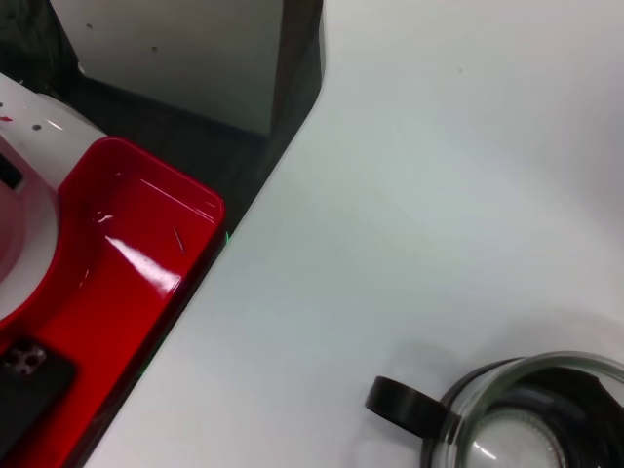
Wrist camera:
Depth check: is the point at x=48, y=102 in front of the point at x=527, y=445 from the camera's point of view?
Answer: no
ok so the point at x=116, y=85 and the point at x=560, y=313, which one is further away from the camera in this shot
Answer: point at x=116, y=85
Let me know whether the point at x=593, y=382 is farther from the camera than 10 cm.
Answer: yes
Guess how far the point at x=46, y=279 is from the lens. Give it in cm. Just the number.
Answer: 60.8
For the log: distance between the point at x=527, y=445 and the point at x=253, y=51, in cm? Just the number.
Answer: 61.4
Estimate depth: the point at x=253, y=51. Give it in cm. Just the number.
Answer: 72.6
